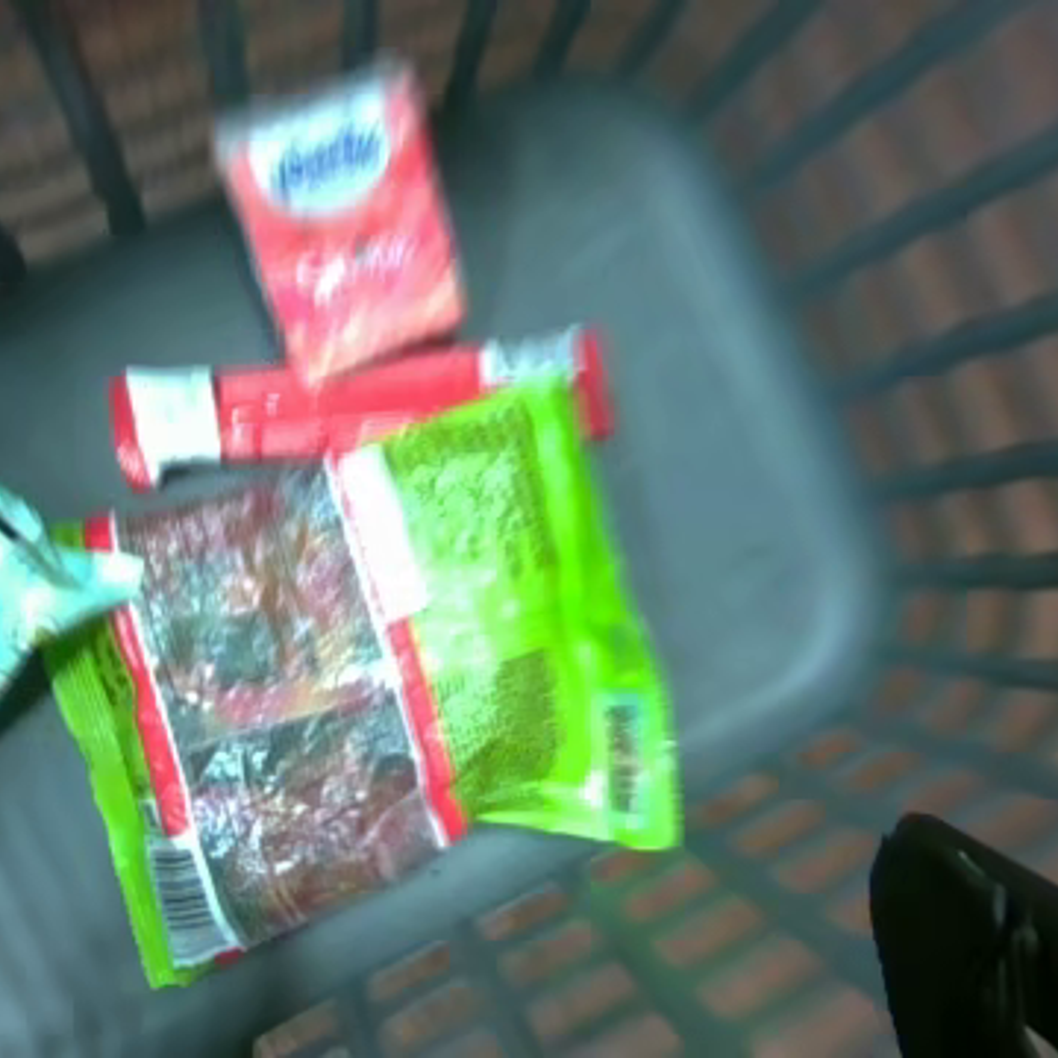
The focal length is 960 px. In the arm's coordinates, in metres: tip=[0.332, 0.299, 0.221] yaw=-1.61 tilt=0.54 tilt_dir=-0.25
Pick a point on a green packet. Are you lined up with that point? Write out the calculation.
Green packet: pixel (365, 686)
Spot straight below the gripper: (320, 695)
Gap right in the picture ≈ 0.013 m
Gap up in the picture ≈ 0.003 m
Picture right, in the arm's axes = (cos(yaw), sin(yaw)) = (cos(-1.61), sin(-1.61)) = (-0.039, -0.999)
Picture up, in the arm's axes = (-sin(yaw), cos(yaw)) = (0.999, -0.039)
Move = gap right · picture right + gap up · picture up = 0.013 · (-0.039, -0.999) + 0.003 · (0.999, -0.039) = (0.002, -0.013) m
Target = tip + move = (0.332, 0.299) + (0.002, -0.013) = (0.334, 0.286) m
Distance to move = √(0.002² + (-0.013)²) = 0.013 m
Lined up (within 0.02 m)? 0.013 < 0.02, so yes
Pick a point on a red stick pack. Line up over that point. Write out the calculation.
Red stick pack: pixel (189, 412)
Spot straight below the gripper: (320, 695)
Gap right in the picture ≈ -0.039 m
Gap up in the picture ≈ 0.081 m
Picture right, in the arm's axes = (cos(yaw), sin(yaw)) = (cos(-1.61), sin(-1.61)) = (-0.039, -0.999)
Picture up, in the arm's axes = (-sin(yaw), cos(yaw)) = (0.999, -0.039)
Move = gap right · picture right + gap up · picture up = -0.039 · (-0.039, -0.999) + 0.081 · (0.999, -0.039) = (0.082, 0.036) m
Target = tip + move = (0.332, 0.299) + (0.082, 0.036) = (0.414, 0.335) m
Distance to move = √(0.082² + 0.036²) = 0.090 m
Lined up before moving (within 0.02 m)? 0.090 ≥ 0.02, so no
